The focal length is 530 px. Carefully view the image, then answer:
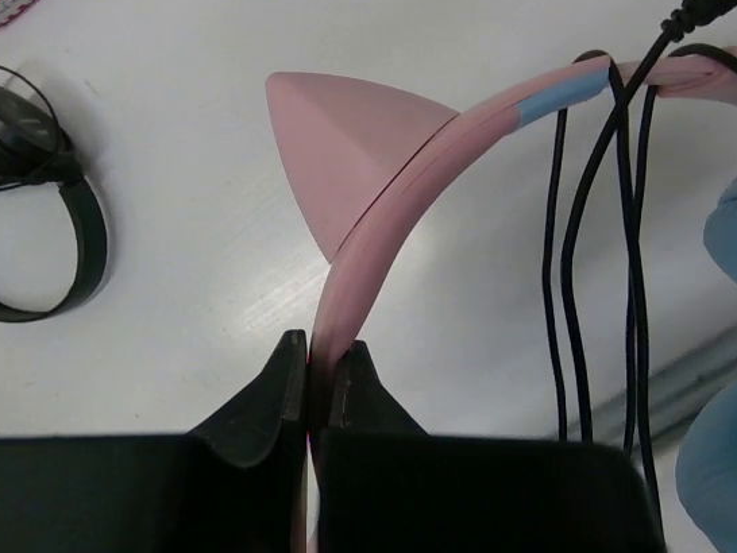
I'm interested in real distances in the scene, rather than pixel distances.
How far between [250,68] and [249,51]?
1.0 cm

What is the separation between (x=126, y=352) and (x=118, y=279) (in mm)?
55

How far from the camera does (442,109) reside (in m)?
0.128

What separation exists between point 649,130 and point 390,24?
16.6 cm

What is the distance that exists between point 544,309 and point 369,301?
238 mm

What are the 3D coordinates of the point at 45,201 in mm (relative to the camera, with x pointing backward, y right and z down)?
(-386, -241, -56)

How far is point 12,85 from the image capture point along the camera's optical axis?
0.382 m

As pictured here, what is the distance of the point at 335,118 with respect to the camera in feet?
0.420

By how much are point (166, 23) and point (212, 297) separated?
190 millimetres

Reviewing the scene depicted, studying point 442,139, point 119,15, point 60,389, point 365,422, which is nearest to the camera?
point 365,422

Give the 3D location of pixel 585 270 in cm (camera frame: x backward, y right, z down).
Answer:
(-32.9, 13.3, -0.4)

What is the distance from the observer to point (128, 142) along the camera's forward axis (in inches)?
14.63

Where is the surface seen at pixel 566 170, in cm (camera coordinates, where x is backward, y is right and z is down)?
(-32.5, 11.9, -6.4)

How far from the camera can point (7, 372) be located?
0.411 meters

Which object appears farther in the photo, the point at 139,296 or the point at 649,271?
the point at 139,296

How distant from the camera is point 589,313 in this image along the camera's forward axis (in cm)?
33.2

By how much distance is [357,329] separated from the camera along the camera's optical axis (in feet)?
0.414

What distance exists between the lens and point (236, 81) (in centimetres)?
35.4

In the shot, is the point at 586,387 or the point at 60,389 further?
the point at 60,389

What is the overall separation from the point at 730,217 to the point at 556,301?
7.31 inches

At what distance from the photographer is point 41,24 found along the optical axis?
374 mm

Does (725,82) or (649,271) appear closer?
(725,82)

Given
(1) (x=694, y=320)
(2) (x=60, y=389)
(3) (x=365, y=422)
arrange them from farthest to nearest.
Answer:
(2) (x=60, y=389), (1) (x=694, y=320), (3) (x=365, y=422)
